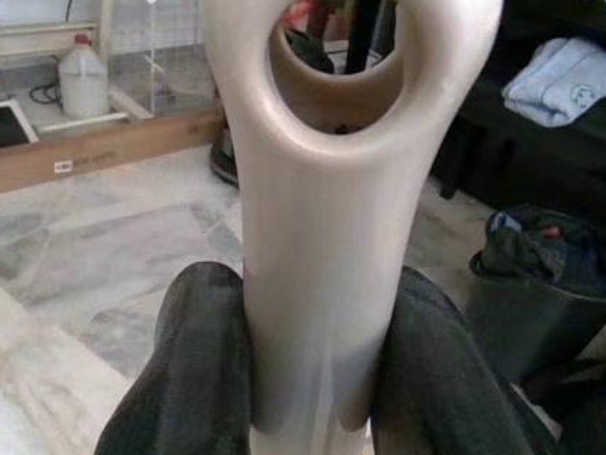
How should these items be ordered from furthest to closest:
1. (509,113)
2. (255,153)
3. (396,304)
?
(509,113) > (396,304) > (255,153)

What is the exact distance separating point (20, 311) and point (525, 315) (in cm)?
95.7

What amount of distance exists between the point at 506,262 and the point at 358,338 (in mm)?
1040

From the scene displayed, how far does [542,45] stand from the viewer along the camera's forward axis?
4.088 feet

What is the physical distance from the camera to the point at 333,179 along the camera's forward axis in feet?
0.206

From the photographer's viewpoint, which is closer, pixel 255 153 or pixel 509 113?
pixel 255 153

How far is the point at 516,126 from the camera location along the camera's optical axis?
1212 mm

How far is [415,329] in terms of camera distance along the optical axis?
3.19 inches

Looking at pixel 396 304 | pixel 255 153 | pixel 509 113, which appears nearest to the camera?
pixel 255 153

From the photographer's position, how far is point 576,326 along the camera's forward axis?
104.8cm

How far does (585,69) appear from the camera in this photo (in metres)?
1.182

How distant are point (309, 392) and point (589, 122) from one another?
3.929ft

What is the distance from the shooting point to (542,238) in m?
1.100

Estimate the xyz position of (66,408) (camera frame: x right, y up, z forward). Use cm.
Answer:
(-40.2, -30.7, 95.0)

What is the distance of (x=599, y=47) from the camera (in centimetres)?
121.0

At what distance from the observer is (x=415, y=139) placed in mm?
64

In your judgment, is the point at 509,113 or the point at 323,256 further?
the point at 509,113

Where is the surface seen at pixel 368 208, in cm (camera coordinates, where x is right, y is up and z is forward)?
(0.7, 0.2, 6.6)

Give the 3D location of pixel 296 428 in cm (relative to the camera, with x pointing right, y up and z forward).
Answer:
(-0.1, -3.0, 8.5)

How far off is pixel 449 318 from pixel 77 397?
1.018m

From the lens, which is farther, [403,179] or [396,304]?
[396,304]

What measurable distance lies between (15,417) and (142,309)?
326mm
